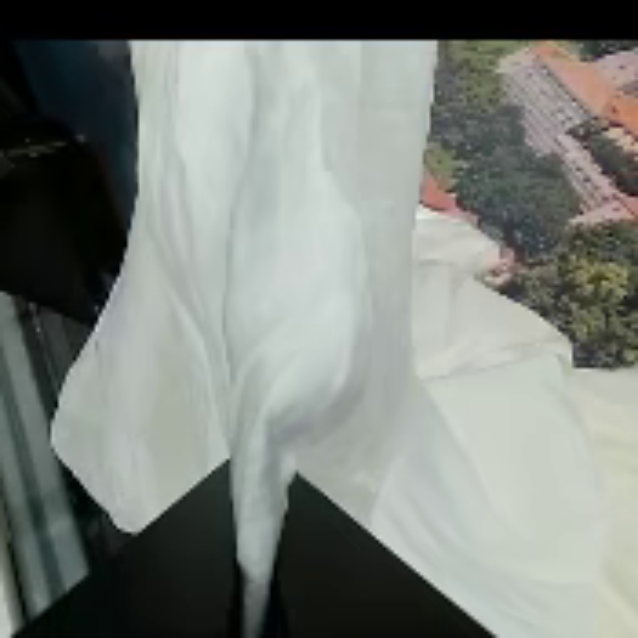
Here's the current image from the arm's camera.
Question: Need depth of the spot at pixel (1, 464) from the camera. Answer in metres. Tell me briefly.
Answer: About 0.478 m.

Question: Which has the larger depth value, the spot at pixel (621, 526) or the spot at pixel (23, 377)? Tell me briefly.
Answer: Probably the spot at pixel (23, 377).

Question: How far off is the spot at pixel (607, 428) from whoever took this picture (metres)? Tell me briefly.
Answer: Looks like 0.419 m.

